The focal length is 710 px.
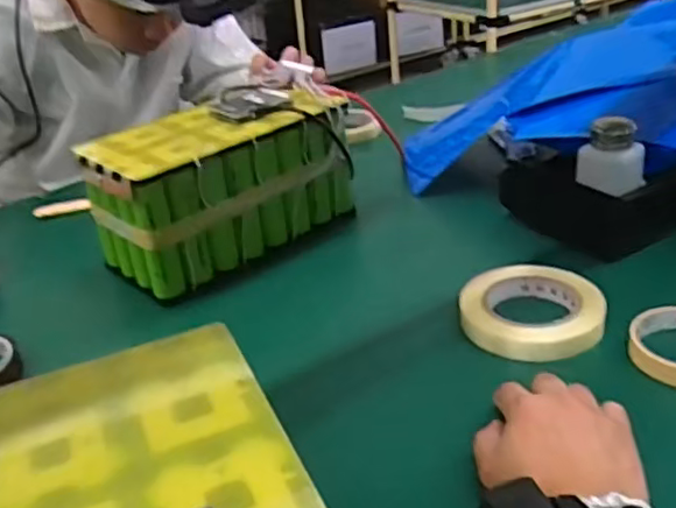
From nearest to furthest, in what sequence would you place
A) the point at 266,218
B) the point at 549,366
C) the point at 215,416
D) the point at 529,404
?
the point at 215,416 < the point at 529,404 < the point at 549,366 < the point at 266,218

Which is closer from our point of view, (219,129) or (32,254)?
(219,129)

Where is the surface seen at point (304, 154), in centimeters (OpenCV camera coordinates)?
(-3.6, -10.9, 78.0)

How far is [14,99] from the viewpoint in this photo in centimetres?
101.1

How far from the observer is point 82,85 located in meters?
1.05

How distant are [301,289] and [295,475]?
0.53 m

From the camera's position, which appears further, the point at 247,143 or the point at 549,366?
the point at 247,143

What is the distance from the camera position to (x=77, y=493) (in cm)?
31.6

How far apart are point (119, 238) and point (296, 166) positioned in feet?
0.66

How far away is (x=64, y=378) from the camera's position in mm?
389

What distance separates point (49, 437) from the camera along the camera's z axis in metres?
0.35

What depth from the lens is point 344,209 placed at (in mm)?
849

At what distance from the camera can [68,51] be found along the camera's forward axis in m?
1.02

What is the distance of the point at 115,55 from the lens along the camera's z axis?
106.3 cm

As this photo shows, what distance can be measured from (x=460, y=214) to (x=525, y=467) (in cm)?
48.2

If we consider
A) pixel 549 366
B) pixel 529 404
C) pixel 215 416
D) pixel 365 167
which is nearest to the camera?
pixel 215 416

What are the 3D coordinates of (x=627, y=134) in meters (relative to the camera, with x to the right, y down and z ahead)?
(0.273, -0.113, 0.672)

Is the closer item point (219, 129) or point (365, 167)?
point (219, 129)

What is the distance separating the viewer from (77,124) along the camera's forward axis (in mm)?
1067

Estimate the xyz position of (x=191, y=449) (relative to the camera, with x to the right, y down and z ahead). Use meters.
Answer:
(-0.069, 0.092, 0.335)

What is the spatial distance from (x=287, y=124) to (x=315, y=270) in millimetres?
187

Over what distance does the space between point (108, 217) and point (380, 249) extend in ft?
1.05

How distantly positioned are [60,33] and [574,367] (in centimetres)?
82.8
